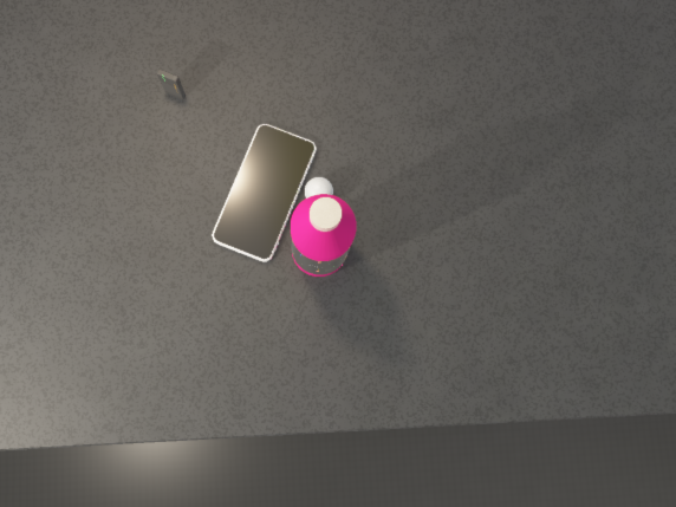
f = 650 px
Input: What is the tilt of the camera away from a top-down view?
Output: approx. 11°
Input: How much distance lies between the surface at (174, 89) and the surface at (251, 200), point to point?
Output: approx. 0.16 m
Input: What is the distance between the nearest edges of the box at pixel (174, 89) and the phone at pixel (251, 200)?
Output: approx. 0.10 m
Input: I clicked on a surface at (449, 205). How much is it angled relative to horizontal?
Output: approx. 0°
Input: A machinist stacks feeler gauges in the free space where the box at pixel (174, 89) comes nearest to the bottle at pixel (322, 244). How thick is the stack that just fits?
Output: approx. 0.22 m
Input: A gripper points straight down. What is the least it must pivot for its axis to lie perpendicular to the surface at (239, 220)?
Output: approx. 0°
